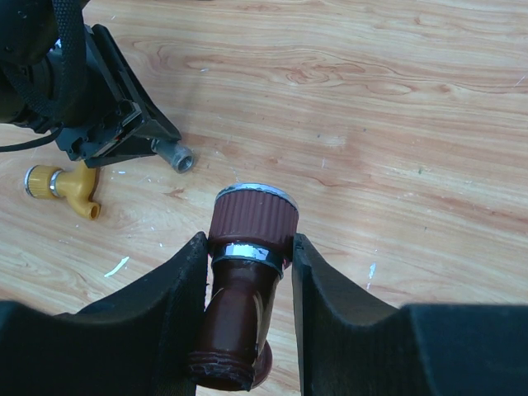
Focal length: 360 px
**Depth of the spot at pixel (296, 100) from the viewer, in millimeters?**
378

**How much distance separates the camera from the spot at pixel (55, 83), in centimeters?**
25

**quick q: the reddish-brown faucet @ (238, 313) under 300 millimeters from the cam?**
yes

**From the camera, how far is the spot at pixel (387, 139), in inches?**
14

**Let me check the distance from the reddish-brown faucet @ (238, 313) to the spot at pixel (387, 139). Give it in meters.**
0.28

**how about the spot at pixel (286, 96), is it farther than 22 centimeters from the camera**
yes

